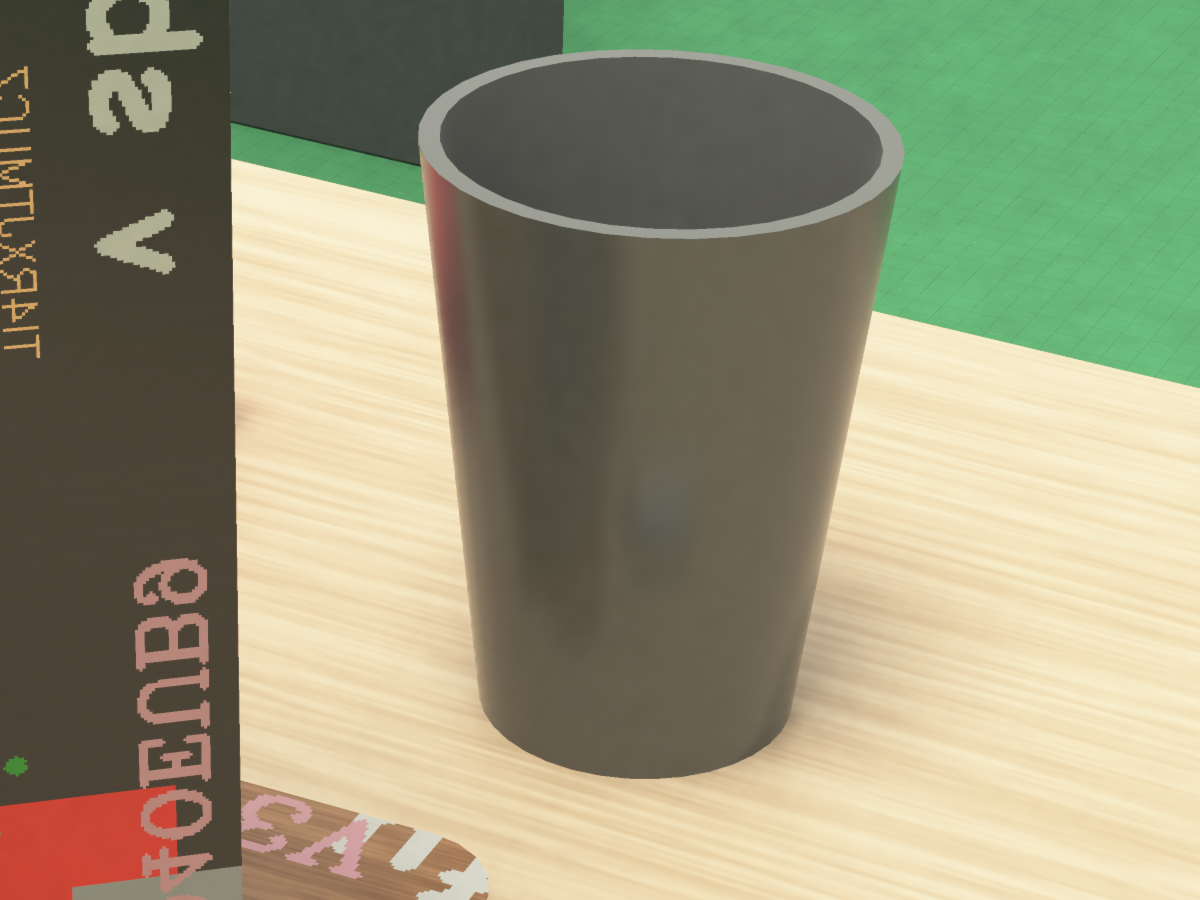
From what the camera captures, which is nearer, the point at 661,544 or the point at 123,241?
the point at 123,241

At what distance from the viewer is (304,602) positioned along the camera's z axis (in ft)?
1.814

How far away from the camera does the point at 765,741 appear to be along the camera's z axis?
0.520m

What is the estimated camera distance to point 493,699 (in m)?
0.519

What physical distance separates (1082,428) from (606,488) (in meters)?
0.156

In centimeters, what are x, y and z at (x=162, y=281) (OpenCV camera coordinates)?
(-4.2, -1.6, 34.0)

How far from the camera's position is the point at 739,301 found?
0.468 meters

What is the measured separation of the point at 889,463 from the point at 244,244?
14.3 cm

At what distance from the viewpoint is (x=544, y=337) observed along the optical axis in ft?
1.554

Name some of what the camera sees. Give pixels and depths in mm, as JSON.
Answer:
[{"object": "cup", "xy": [649, 386], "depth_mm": 473}]

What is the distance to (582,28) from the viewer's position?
9.907 ft

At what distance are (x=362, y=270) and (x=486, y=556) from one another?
6.63 inches

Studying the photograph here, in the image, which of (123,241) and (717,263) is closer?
(123,241)

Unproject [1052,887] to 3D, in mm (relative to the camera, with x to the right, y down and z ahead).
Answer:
(63, 61, 491)

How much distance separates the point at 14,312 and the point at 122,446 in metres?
0.018

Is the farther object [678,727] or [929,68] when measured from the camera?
[929,68]

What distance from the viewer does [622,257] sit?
1.518 feet

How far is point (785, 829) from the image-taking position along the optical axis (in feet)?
1.645
